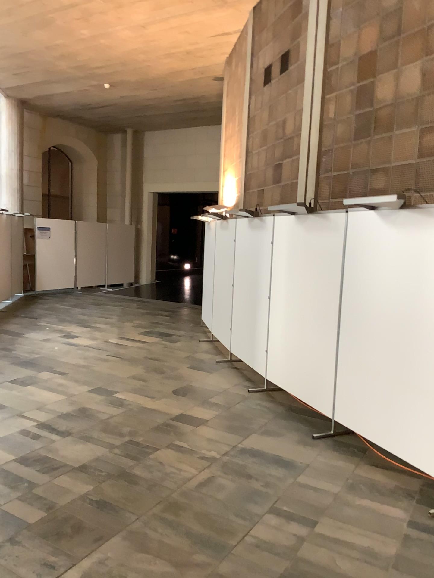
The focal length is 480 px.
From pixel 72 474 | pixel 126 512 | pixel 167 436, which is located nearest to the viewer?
pixel 126 512

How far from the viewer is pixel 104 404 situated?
4590mm

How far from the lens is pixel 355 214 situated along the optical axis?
392cm

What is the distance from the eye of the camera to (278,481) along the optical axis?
3.33 m

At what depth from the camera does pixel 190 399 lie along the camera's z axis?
191 inches

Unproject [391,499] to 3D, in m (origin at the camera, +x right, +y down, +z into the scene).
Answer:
(1.14, 1.41, 3.13)

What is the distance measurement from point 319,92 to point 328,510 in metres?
3.78

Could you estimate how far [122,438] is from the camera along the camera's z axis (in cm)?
389

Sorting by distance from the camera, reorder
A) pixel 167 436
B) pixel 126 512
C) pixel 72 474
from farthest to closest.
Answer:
pixel 167 436 → pixel 72 474 → pixel 126 512

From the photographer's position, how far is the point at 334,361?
13.6 feet

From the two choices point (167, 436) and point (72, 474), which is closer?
point (72, 474)

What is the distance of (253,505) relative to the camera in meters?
3.02

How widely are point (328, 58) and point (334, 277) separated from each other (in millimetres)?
2216

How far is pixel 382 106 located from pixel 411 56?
0.42m

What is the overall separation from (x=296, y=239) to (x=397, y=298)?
146 cm

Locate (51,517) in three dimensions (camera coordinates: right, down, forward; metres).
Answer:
(-0.96, 1.37, 2.80)

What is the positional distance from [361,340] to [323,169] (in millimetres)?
1828

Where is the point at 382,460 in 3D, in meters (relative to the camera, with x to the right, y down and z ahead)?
(1.26, 1.35, 3.64)

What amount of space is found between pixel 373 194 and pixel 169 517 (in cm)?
295

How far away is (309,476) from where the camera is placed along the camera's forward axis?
341 cm

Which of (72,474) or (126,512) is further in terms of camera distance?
(72,474)

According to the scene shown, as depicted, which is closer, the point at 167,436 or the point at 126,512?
the point at 126,512

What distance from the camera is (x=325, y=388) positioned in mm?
4289
